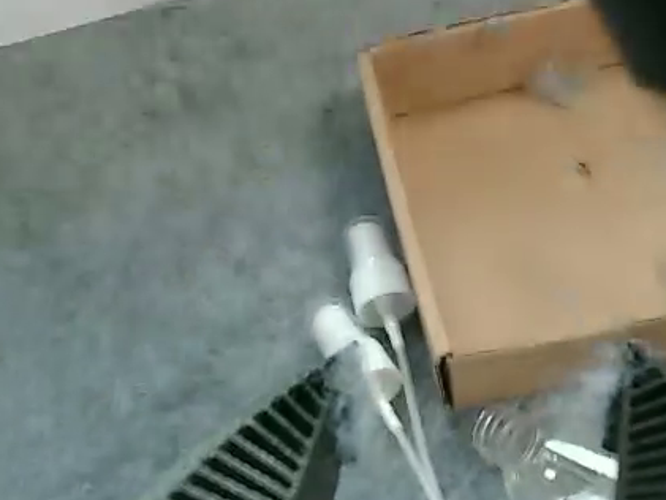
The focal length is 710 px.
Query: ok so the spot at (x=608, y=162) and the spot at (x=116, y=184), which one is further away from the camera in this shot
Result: My answer is the spot at (x=116, y=184).
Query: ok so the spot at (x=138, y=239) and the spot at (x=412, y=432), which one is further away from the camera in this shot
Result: My answer is the spot at (x=138, y=239).
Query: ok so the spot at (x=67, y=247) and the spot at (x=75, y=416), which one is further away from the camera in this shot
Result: My answer is the spot at (x=67, y=247).
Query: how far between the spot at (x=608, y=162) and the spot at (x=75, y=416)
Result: That's roughly 23.6cm.
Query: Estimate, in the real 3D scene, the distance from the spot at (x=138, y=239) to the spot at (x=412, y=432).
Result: Estimated: 15.0cm.
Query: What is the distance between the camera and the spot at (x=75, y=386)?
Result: Roughly 28.3cm.
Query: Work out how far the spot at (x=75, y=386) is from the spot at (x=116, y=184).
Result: About 10.3cm apart.
